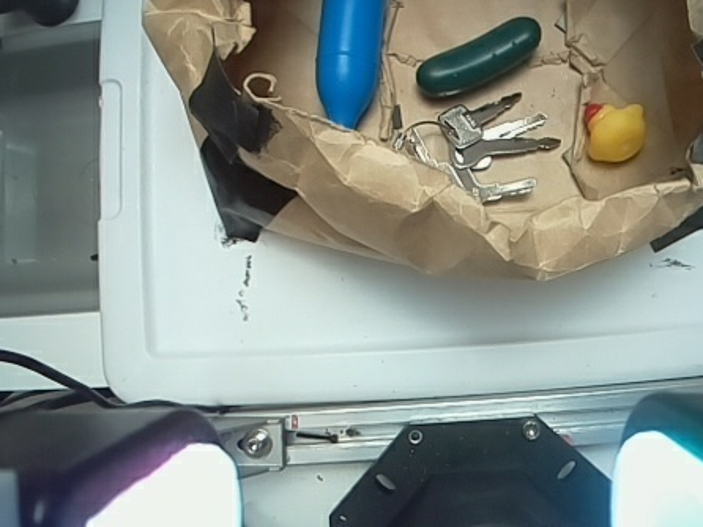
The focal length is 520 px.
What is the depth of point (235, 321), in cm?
28.9
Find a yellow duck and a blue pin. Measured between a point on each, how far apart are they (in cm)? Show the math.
Yellow duck: pixel (618, 131), depth ~ 27.4 cm
Blue pin: pixel (350, 37), depth ~ 27.7 cm
Gap in the image plane ~ 15.2 cm
Depth gap = 27.7 - 27.4 = 0.3 cm
Distance = sqrt(gap in the image plane**2 + depth gap**2) = sqrt(15.2**2 + 0.3**2) = 15.2 cm
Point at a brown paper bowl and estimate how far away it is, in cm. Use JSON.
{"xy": [404, 209], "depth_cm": 18.1}
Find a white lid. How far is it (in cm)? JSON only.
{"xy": [450, 314], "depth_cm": 28.9}
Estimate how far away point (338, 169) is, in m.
0.182
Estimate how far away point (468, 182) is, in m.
0.294
